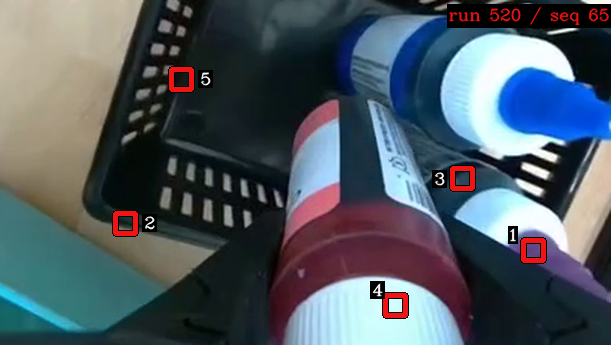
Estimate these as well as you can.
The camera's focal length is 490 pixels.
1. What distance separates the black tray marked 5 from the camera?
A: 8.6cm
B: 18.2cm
B: 18.2cm
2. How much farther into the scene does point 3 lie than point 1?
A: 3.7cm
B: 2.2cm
B: 2.2cm
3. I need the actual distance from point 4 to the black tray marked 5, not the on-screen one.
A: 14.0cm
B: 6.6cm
A: 14.0cm
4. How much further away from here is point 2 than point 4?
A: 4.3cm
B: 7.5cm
B: 7.5cm
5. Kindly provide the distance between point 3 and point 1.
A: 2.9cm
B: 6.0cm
A: 2.9cm
